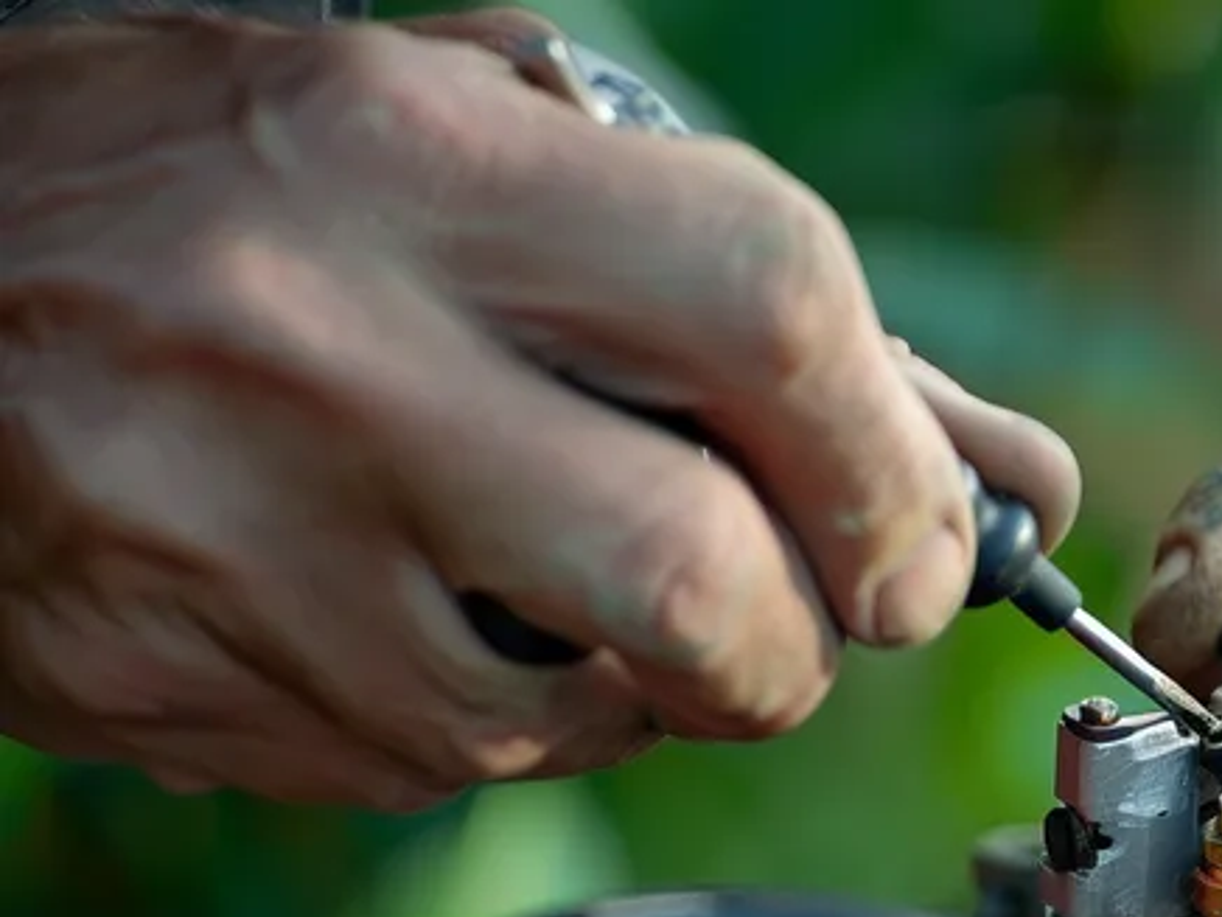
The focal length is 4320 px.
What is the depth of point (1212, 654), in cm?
67.5
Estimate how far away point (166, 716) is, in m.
0.563
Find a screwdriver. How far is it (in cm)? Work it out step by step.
Position in the image: (993, 581)
Edge pixels: (466, 609), (1189, 694)
Apparent size = √((1189 − 466)² + (694 − 609)²) = 728 px
Real size ≈ 9.6 cm
Distance from the camera = focal length × real size ÷ apparent size = 4320 × 9.6 ÷ 728 = 57.0 cm
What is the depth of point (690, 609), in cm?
52.2
